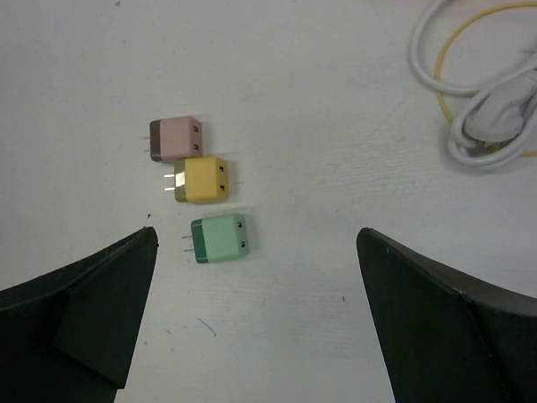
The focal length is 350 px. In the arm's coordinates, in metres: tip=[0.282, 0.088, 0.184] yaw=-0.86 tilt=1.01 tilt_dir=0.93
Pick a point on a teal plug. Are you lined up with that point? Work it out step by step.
Teal plug: pixel (220, 236)
Where the gripper would land if lowered straight down: (321, 232)
Error right in the picture ≈ -0.086 m
Error up in the picture ≈ -0.004 m
Picture right, in the arm's axes = (cos(yaw), sin(yaw)) = (cos(-0.86), sin(-0.86)) = (0.652, -0.758)
Picture up, in the arm's axes = (-sin(yaw), cos(yaw)) = (0.758, 0.652)
Move = error right × picture right + error up × picture up = -0.086 × (0.652, -0.758) + (-0.004) × (0.758, 0.652) = (-0.059, 0.063) m
Goal = tip + move = (0.282, 0.088) + (-0.059, 0.063) = (0.223, 0.151) m
Length of the move = √((-0.059)² + 0.063²) = 0.086 m
Lined up (within 0.02 m)? 0.086 ≥ 0.02, so no
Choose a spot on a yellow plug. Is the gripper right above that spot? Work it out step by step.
Yellow plug: pixel (202, 178)
Where the gripper would land if lowered straight down: (321, 232)
Error right in the picture ≈ -0.103 m
Error up in the picture ≈ 0.049 m
Picture right, in the arm's axes = (cos(yaw), sin(yaw)) = (cos(-0.86), sin(-0.86)) = (0.652, -0.758)
Picture up, in the arm's axes = (-sin(yaw), cos(yaw)) = (0.758, 0.652)
Move = error right × picture right + error up × picture up = -0.103 × (0.652, -0.758) + 0.049 × (0.758, 0.652) = (-0.030, 0.110) m
Goal = tip + move = (0.282, 0.088) + (-0.030, 0.110) = (0.252, 0.198) m
Length of the move = √((-0.030)² + 0.110²) = 0.114 m
Lined up (within 0.02 m)? 0.114 ≥ 0.02, so no
